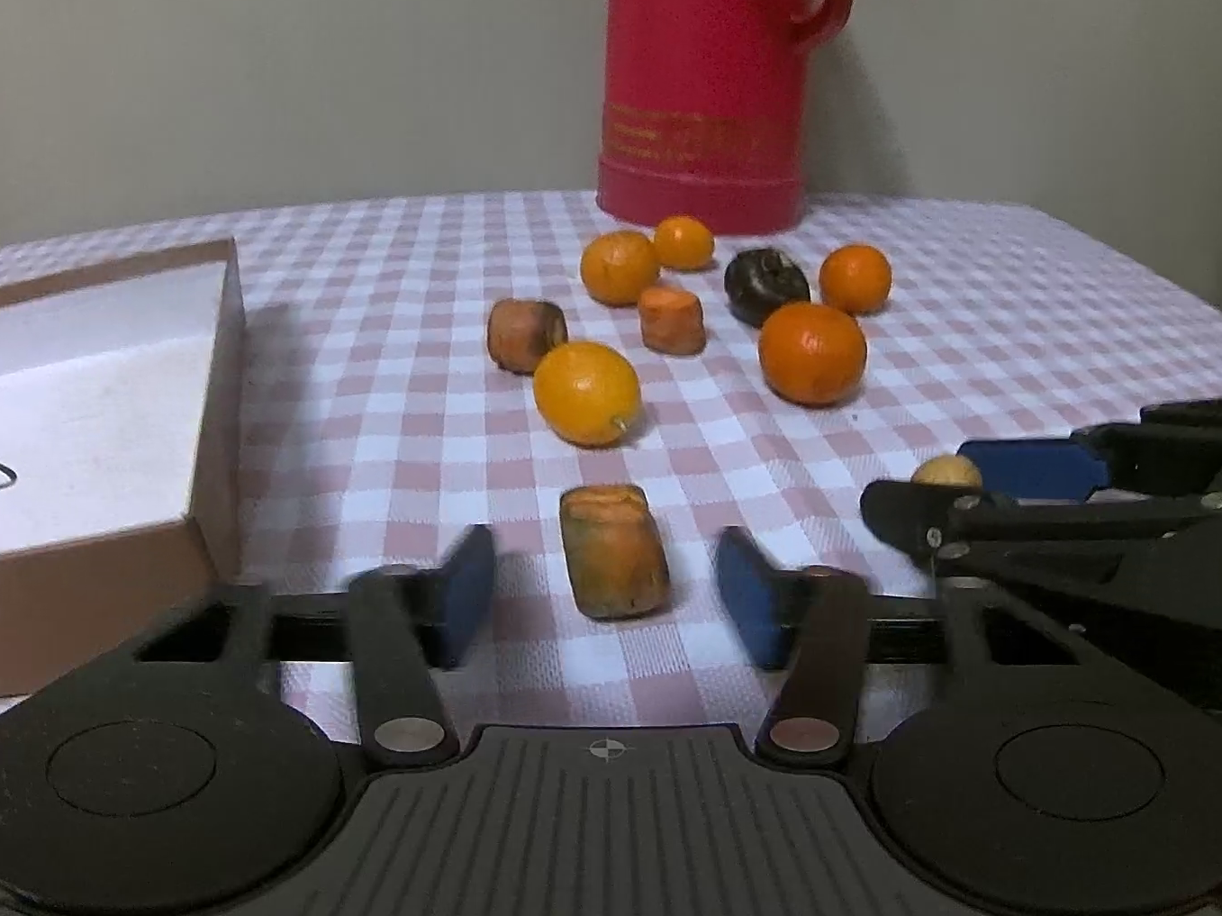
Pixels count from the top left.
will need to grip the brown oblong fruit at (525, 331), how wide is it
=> 0.031 m.
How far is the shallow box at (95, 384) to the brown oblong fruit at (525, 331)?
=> 0.198 m.
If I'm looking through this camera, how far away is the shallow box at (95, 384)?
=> 0.235 m.
